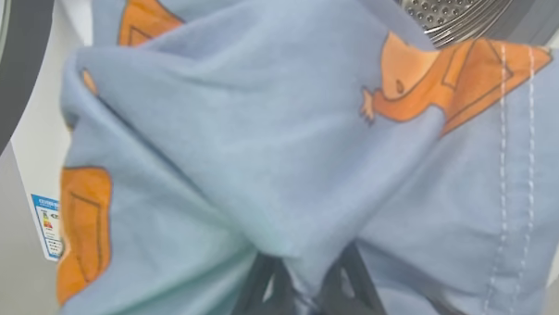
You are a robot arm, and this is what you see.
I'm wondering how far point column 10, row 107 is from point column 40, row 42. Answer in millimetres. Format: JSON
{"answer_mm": 51}
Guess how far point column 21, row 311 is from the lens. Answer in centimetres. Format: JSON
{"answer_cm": 55.5}
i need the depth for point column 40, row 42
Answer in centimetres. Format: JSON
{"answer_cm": 33.5}
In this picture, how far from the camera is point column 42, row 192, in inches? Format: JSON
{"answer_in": 19.9}
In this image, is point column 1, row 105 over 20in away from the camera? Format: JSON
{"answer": false}
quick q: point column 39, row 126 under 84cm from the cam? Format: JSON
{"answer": true}
